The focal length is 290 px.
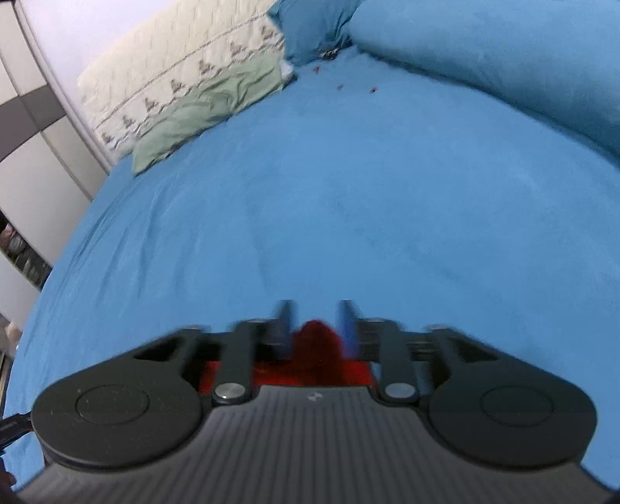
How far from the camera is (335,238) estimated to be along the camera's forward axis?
0.884ft

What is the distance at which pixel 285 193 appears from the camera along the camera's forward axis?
0.366 meters

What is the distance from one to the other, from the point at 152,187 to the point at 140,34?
0.920 meters

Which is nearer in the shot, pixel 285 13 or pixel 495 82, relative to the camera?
pixel 495 82

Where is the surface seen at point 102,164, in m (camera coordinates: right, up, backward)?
(-1.226, 0.456, -1.287)

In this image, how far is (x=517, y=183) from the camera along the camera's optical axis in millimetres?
206

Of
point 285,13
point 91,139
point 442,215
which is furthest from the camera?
point 91,139

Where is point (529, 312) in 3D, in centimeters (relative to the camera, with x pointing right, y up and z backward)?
(14.1, -4.5, -14.5)

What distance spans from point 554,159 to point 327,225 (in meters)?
0.245

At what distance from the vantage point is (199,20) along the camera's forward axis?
903mm

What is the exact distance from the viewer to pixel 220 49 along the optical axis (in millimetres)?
994

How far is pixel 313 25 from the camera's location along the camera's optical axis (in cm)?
87.5

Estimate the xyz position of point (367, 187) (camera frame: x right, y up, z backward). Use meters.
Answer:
(0.057, 0.061, -0.301)

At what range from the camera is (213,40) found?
0.967m

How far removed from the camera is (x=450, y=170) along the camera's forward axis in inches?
10.18

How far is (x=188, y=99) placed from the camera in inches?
33.87

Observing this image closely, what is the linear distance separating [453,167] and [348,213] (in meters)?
0.119

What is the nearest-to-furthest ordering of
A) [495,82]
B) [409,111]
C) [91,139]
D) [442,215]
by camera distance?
[442,215], [495,82], [409,111], [91,139]

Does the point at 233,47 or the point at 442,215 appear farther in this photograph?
the point at 233,47

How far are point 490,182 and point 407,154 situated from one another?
0.111 m

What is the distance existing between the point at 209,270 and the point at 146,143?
2.637 feet

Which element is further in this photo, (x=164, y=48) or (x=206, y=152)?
(x=164, y=48)

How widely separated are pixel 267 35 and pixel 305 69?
34.4 cm
